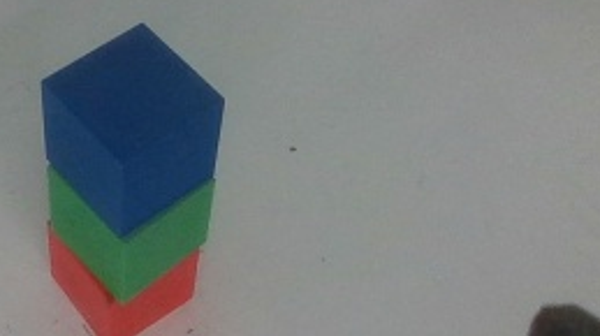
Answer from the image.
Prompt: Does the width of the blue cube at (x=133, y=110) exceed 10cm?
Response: no

